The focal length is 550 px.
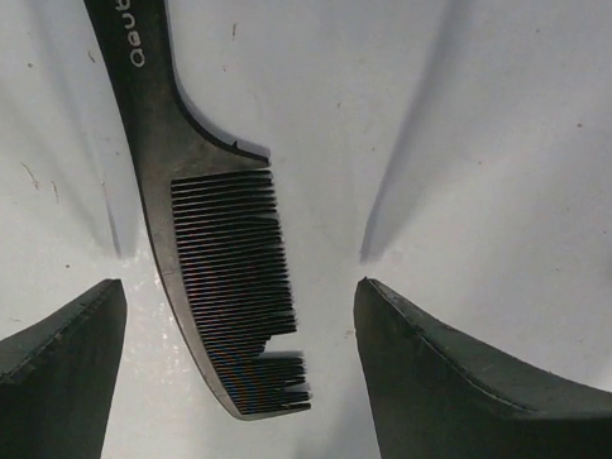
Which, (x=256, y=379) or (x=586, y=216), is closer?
(x=586, y=216)

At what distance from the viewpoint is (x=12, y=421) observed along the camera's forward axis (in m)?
0.071

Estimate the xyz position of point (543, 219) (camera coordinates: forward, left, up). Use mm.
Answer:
(152, -62, 3)

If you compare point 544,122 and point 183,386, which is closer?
point 544,122

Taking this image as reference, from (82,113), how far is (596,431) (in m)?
0.112

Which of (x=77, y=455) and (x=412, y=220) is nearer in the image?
(x=77, y=455)

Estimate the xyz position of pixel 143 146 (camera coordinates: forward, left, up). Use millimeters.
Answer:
(125, 39, 20)

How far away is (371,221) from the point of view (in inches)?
5.82

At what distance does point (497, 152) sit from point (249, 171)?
6.0 cm

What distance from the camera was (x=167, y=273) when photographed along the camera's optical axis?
0.155 metres

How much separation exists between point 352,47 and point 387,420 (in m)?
0.079

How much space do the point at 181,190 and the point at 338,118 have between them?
43 mm

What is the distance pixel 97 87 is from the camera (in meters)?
0.116

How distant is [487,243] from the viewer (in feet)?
0.512

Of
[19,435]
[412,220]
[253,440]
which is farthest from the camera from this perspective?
[253,440]

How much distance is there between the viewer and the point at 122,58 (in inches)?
4.34

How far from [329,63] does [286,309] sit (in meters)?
0.080

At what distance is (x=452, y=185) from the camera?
0.142 meters

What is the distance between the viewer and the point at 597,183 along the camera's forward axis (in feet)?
0.477

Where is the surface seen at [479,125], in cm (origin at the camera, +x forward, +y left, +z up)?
(13.1, -4.0, 2.4)

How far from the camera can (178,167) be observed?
131mm

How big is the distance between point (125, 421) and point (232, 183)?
12.5 centimetres

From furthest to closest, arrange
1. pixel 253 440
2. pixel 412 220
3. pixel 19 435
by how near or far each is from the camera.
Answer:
pixel 253 440, pixel 412 220, pixel 19 435
